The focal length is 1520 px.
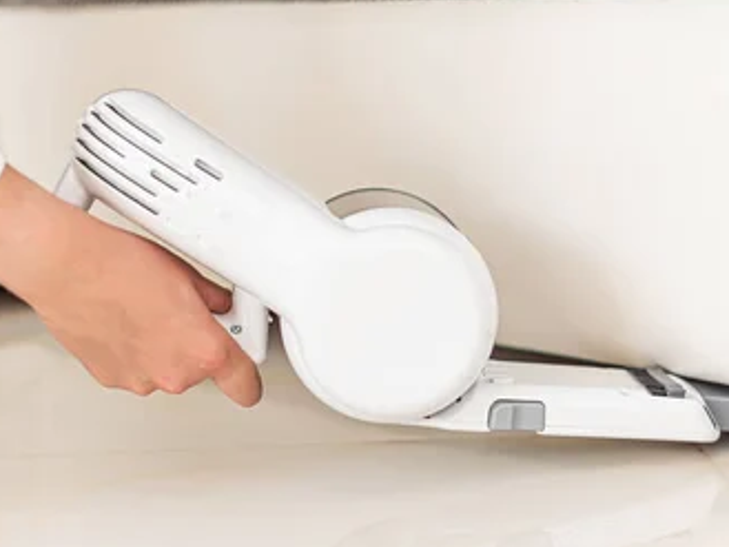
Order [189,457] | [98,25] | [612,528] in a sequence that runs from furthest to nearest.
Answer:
1. [98,25]
2. [189,457]
3. [612,528]

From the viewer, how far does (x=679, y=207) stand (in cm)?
90

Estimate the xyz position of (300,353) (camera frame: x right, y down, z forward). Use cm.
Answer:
(-4, 4, 86)

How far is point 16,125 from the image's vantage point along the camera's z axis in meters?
1.40

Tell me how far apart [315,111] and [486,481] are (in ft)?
1.08

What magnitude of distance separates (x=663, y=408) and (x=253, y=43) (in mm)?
423

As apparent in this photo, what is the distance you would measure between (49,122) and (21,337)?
0.63 feet

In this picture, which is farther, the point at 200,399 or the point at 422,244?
the point at 200,399

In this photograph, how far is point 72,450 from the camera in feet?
3.36

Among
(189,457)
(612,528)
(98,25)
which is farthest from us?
(98,25)

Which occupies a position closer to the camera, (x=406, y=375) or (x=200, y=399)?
(x=406, y=375)

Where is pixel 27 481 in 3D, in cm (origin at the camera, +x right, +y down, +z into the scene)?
(-21, 13, 96)

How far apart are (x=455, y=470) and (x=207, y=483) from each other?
0.15 meters

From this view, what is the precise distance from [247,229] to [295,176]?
0.97 feet

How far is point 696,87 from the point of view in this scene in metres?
0.87

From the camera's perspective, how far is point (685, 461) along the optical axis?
3.02 feet

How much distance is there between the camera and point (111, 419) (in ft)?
3.58

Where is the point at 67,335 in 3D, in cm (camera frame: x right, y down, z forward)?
(-16, 3, 83)

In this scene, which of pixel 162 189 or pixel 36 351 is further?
pixel 36 351

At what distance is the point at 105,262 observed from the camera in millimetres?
806

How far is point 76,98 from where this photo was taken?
1.32 m

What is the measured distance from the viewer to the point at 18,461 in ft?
3.30

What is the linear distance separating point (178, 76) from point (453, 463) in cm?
43
